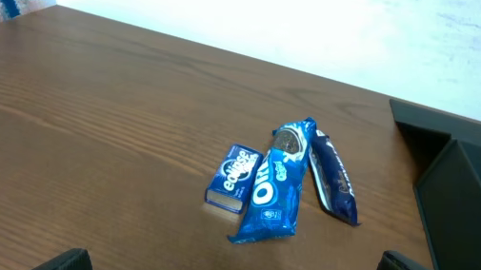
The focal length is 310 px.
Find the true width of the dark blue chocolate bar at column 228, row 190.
around 38 millimeters
